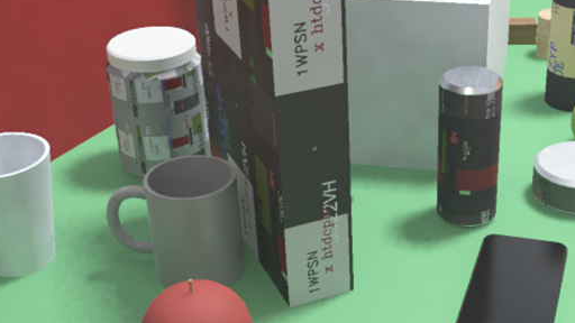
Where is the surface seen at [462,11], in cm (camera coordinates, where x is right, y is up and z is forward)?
(15.4, 13.2, 89.6)

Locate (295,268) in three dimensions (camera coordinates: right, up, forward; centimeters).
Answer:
(0.6, -8.2, 78.1)

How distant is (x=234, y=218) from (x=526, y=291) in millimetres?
236

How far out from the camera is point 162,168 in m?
0.830

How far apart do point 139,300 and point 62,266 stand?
0.089 m

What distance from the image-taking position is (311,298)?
80.0 centimetres

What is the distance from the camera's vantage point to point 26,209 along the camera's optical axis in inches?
32.56

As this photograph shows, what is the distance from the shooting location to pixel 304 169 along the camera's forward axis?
0.745m

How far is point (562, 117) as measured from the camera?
3.490ft

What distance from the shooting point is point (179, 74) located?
0.942m

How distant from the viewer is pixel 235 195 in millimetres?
805

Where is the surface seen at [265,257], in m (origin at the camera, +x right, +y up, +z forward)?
(-0.018, -0.078, 0.832)

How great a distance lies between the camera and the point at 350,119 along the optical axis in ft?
3.201

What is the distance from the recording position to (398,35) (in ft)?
3.026
